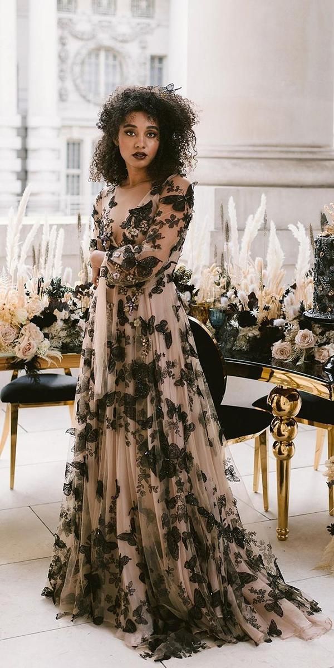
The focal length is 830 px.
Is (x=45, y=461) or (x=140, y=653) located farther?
(x=45, y=461)

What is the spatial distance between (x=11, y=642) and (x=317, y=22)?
4277 millimetres

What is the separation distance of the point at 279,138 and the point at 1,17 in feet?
13.7

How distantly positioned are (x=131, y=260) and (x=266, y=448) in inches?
62.2

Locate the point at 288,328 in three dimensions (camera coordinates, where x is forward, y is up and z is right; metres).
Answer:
(3.51, 0.02, 0.51)

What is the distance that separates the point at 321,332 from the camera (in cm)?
342

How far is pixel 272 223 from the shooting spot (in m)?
4.04

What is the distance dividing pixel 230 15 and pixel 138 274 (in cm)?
323

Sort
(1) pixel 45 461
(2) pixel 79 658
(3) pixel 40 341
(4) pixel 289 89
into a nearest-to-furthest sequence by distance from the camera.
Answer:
(2) pixel 79 658 < (3) pixel 40 341 < (1) pixel 45 461 < (4) pixel 289 89

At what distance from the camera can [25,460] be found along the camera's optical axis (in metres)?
4.55

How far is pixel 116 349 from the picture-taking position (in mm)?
2730

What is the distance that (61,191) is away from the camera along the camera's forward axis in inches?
478

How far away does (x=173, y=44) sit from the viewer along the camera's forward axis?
7.36 meters

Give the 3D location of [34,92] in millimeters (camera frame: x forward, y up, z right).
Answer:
(11008, 3215, -1765)

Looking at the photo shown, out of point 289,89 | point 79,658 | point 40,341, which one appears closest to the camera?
point 79,658

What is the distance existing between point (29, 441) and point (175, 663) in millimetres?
2566

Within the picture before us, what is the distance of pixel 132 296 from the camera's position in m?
2.73

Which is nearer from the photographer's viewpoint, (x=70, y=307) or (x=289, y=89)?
(x=70, y=307)

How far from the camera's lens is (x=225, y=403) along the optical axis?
4270 millimetres

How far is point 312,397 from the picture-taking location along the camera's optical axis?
147 inches

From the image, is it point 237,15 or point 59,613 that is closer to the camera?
point 59,613

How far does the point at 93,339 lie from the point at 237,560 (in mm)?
897

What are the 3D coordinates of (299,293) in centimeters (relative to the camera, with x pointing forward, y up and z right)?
(358, 17, 57)
